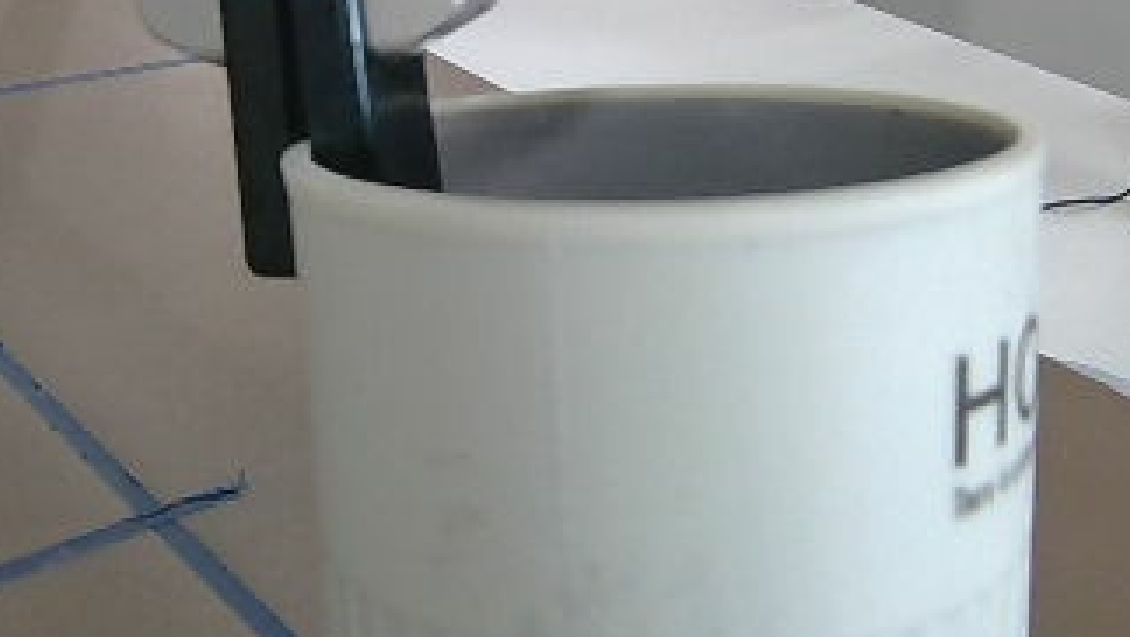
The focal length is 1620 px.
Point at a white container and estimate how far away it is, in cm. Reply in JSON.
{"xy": [676, 386], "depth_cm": 15.9}
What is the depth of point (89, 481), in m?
0.59
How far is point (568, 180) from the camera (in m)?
0.24
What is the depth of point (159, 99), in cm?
94.8
